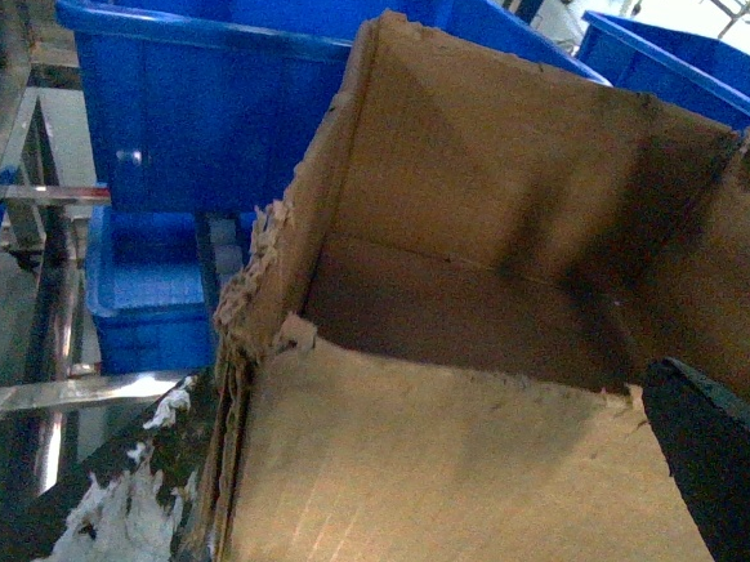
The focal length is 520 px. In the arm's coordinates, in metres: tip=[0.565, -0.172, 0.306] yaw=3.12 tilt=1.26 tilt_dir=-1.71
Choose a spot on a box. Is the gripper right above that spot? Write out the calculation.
Box: at (452, 298)
Going straight down, the gripper lands at: (362, 470)
Gap right in the image ≈ 0.128 m
Gap up in the image ≈ 0.217 m
Image right, in the arm's axes = (cos(yaw), sin(yaw)) = (cos(3.12), sin(3.12)) = (-1.000, 0.022)
Image up, in the arm's axes = (-sin(yaw), cos(yaw)) = (-0.022, -1.000)
Move = gap right * image right + gap up * image up = 0.128 * (-1.000, 0.022) + 0.217 * (-0.022, -1.000) = (-0.133, -0.214) m
Goal = tip + move = (0.565, -0.172) + (-0.133, -0.214) = (0.432, -0.386) m
Length of the move = sqrt((-0.133)^2 + (-0.214)^2) = 0.252 m
Lined up (within 0.02 m)? 0.252 >= 0.02, so no
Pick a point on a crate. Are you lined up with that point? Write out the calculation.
Crate: at (213, 47)
Going straight down, the gripper lands at: (362, 470)
Gap right in the image ≈ -0.098 m
Gap up in the image ≈ 0.316 m
Image right, in the arm's axes = (cos(yaw), sin(yaw)) = (cos(3.12), sin(3.12)) = (-1.000, 0.022)
Image up, in the arm's axes = (-sin(yaw), cos(yaw)) = (-0.022, -1.000)
Move = gap right * image right + gap up * image up = -0.098 * (-1.000, 0.022) + 0.316 * (-0.022, -1.000) = (0.091, -0.318) m
Goal = tip + move = (0.565, -0.172) + (0.091, -0.318) = (0.656, -0.490) m
Length of the move = sqrt(0.091^2 + (-0.318)^2) = 0.331 m
Lined up (within 0.02 m)? 0.331 >= 0.02, so no
